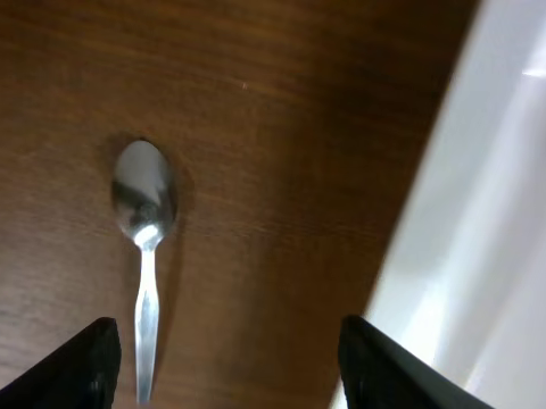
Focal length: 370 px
The move that takes the tool tip to the spoon, in its own frame, is 3.8 centimetres left, 0.9 centimetres up and 7.7 centimetres forward.
